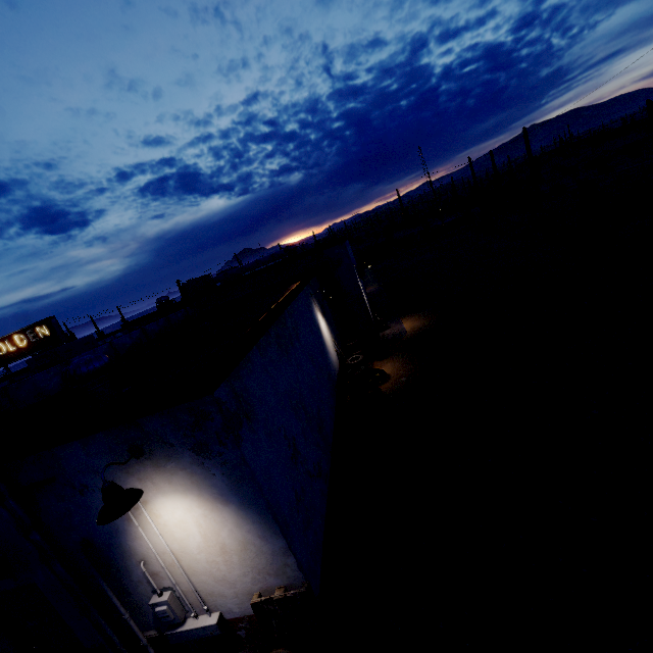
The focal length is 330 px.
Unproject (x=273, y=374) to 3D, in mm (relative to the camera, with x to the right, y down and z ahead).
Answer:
(-882, 814, 5480)

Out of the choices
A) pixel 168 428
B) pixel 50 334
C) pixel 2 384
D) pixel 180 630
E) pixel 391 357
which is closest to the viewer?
pixel 168 428

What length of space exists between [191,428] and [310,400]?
3552 mm

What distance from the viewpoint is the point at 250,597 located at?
14.2 feet

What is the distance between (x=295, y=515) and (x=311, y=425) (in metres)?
2.11

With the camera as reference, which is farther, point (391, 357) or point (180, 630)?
point (391, 357)

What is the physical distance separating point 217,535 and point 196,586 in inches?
38.2

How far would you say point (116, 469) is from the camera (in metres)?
3.93

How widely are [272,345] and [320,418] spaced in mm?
2345

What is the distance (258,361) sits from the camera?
16.6 feet

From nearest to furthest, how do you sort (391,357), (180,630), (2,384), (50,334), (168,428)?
(168,428) < (180,630) < (2,384) < (391,357) < (50,334)

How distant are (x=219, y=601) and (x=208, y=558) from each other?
2.45 ft

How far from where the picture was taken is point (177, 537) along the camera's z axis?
4.15 m

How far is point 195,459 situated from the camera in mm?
3803

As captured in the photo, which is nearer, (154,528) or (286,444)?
(154,528)

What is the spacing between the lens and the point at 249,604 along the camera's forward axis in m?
4.38

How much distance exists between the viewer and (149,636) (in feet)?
15.2

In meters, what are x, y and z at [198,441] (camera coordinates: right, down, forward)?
(-1.46, 1.31, 3.73)

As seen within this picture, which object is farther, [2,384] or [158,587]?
[2,384]

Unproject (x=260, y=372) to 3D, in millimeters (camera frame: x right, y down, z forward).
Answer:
(-1005, 709, 4988)

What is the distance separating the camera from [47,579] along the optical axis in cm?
453

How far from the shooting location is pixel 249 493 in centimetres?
388

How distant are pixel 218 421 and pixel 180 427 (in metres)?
0.47
